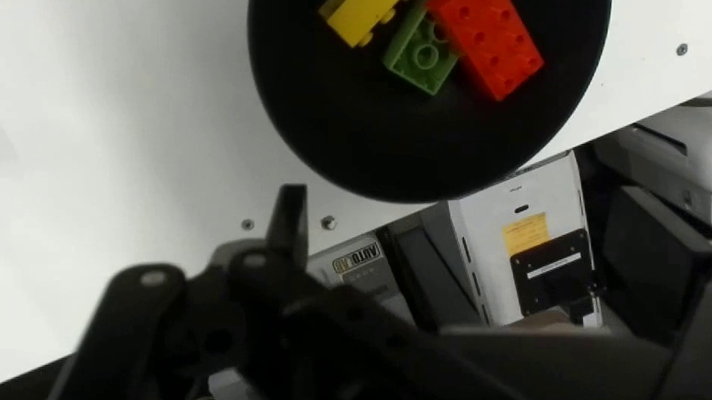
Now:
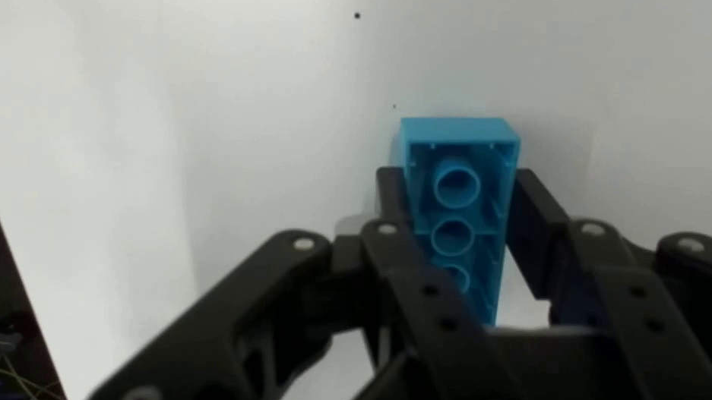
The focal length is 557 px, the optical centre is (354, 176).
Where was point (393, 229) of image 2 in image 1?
on the gripper
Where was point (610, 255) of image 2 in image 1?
on the gripper
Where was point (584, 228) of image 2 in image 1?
on the gripper
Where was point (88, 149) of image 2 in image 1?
out of view
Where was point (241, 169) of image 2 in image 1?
out of view
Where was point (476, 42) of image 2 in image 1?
out of view
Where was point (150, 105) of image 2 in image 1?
out of view
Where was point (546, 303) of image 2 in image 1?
on the gripper
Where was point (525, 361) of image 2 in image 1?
on the gripper
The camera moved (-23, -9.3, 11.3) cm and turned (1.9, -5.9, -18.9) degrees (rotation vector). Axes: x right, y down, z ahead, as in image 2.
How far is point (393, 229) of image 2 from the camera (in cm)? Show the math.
Same point in image 1: it moves with the camera, so can't triangulate
Depth ≈ 12.7 cm
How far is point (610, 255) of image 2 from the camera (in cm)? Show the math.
Same point in image 1: it moves with the camera, so can't triangulate
Depth ≈ 11.5 cm
